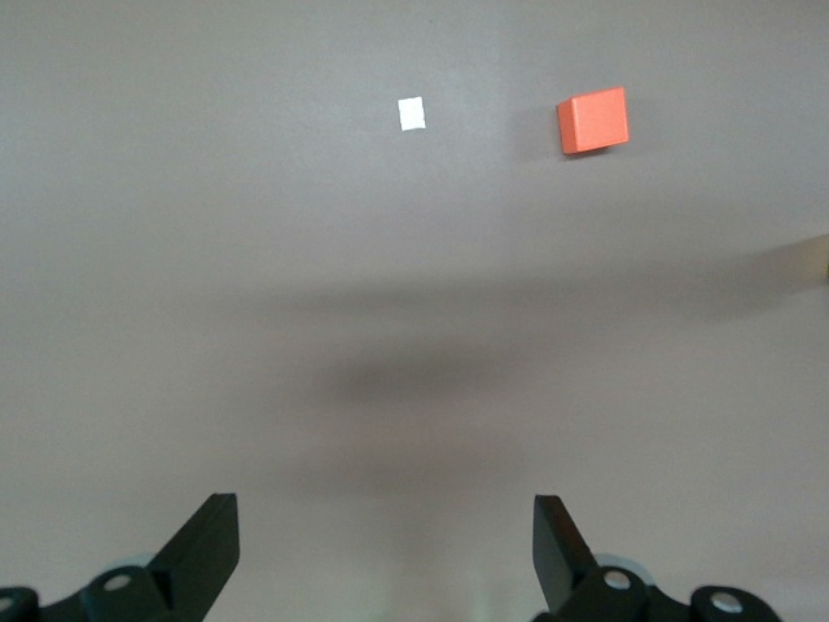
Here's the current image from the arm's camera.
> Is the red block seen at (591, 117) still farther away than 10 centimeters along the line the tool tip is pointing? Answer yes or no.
yes
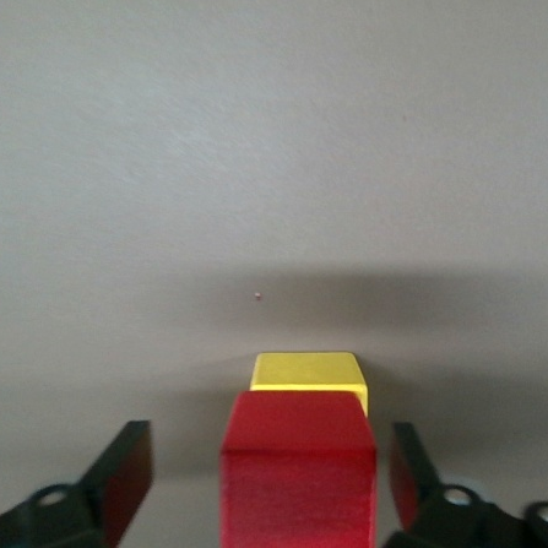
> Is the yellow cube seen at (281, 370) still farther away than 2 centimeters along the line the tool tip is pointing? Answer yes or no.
yes
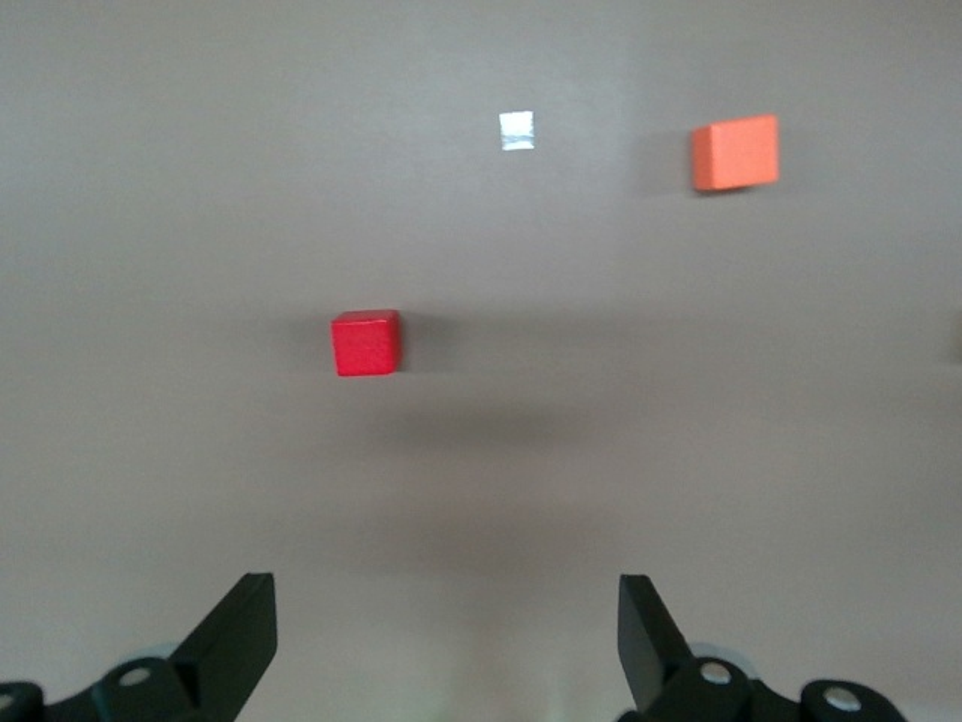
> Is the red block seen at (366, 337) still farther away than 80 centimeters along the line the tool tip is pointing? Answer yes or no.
no
